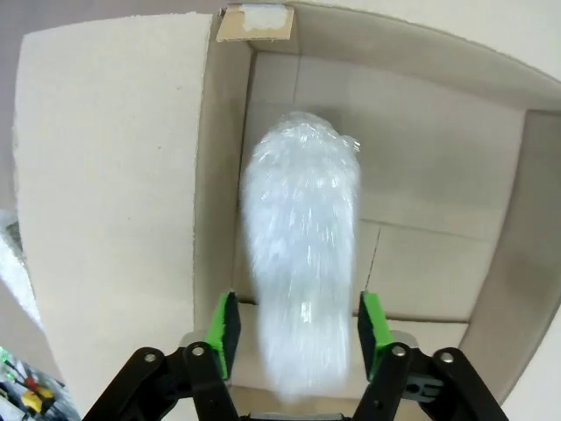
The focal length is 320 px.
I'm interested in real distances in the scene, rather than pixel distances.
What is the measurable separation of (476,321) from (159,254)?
297 mm

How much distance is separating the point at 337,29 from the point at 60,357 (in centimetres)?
29.5

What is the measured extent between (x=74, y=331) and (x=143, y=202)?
0.116 metres

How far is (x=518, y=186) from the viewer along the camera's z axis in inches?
9.05

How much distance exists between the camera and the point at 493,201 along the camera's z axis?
0.800 ft

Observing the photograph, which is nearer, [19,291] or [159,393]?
[159,393]

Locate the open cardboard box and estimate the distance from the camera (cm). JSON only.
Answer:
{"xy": [421, 158], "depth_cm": 24.1}

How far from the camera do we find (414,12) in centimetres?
12.1

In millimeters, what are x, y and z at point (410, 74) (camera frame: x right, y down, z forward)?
(103, -112, 219)

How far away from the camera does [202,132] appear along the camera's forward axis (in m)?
0.152

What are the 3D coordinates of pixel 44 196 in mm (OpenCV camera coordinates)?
(-137, -12, 148)

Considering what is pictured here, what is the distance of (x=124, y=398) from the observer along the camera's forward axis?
0.073 metres

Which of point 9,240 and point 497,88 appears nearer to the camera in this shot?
point 497,88

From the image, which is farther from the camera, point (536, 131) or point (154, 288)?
point (536, 131)

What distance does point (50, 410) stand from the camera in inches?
24.34

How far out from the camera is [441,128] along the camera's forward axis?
232mm

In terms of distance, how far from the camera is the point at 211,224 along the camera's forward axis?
7.70 inches

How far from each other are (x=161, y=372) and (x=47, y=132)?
0.462 feet
